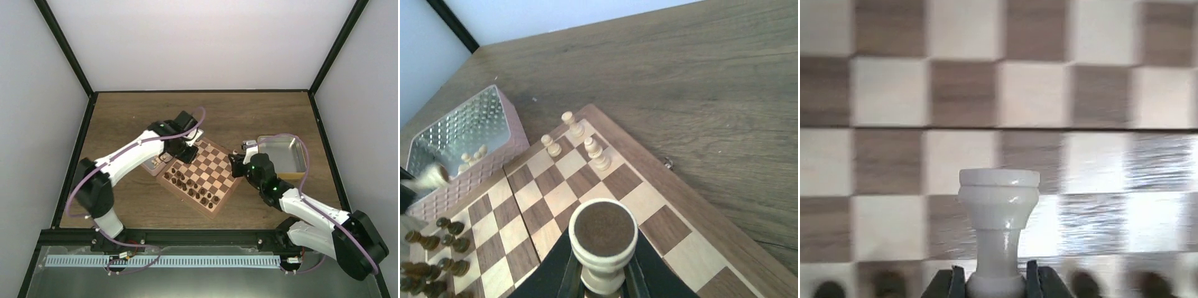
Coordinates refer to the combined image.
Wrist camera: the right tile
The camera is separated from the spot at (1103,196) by eight inches.
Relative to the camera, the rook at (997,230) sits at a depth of three inches.
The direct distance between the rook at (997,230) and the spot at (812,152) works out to five inches.
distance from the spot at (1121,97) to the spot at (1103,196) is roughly two inches
